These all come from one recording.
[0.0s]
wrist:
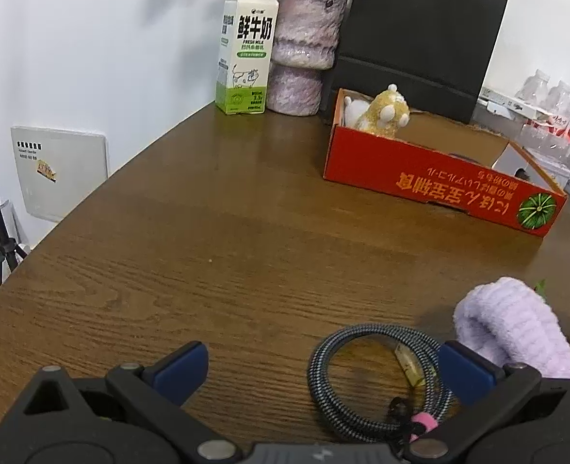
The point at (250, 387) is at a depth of 20 cm.
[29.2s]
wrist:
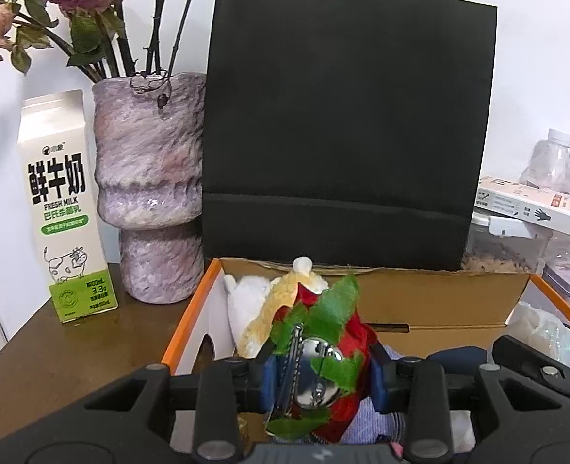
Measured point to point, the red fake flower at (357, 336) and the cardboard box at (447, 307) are 26 cm apart.
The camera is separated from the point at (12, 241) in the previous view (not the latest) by 63 cm.
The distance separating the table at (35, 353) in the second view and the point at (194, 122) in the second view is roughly 28 cm.
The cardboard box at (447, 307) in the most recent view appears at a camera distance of 34 cm.
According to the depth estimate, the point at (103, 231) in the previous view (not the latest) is 30 cm from the camera.
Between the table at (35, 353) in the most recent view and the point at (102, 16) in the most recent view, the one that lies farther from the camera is the table at (35, 353) in the most recent view.
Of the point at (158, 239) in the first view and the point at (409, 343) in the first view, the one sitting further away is the point at (158, 239) in the first view.
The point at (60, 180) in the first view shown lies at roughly 95 cm from the camera.
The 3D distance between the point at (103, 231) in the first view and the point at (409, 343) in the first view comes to 27 cm.
